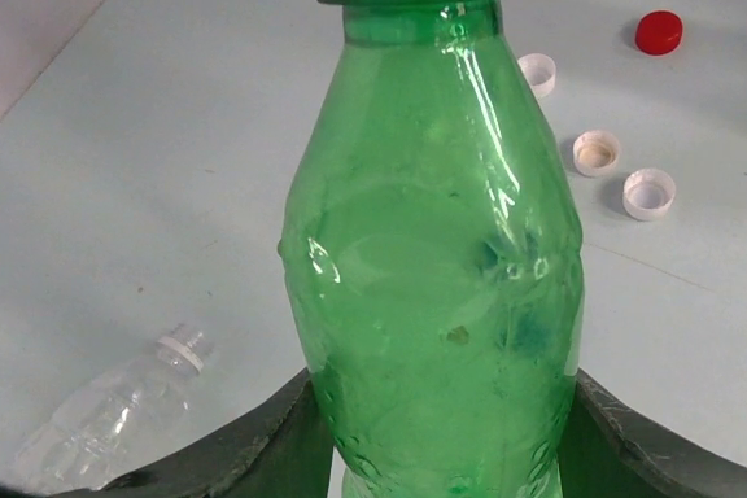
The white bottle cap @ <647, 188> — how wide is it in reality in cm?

I'd say 3.1 centimetres.

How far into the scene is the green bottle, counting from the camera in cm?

I'd estimate 8.6 centimetres.

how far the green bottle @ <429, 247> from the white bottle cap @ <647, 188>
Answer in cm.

My estimate is 30.8 centimetres.

